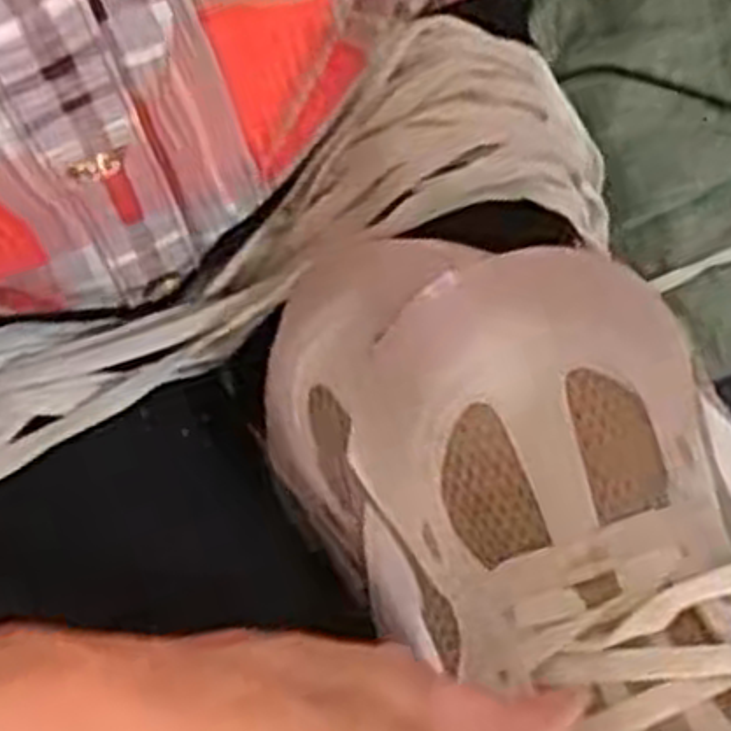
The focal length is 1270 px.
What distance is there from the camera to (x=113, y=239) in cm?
34.2

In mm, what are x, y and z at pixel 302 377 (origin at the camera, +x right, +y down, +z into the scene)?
(-19, 4, 391)

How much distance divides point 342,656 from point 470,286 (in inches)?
4.49

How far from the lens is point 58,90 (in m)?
0.257

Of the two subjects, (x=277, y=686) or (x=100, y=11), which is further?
(x=277, y=686)

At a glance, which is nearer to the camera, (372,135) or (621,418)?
(621,418)

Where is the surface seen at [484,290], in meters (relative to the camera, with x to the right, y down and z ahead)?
(0.032, -0.020, 0.350)

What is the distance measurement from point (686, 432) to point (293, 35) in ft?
0.524

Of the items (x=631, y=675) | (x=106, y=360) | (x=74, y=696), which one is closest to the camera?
(x=74, y=696)

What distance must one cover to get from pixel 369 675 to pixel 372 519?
9.2 cm

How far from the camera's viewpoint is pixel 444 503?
35.6 cm

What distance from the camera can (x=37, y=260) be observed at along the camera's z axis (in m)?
0.342

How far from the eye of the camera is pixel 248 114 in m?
0.308

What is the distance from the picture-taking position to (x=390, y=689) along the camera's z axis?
0.949ft

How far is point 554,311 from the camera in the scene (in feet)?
1.091

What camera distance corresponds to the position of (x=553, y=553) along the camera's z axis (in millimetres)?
345

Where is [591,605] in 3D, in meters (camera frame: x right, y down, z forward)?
(0.060, 0.064, 0.345)

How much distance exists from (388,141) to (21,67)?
0.198m

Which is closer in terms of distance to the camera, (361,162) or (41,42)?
(41,42)

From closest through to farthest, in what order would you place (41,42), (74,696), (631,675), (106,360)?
1. (41,42)
2. (74,696)
3. (631,675)
4. (106,360)

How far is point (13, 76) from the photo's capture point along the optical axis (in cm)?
24.6

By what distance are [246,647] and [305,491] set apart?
0.415 feet
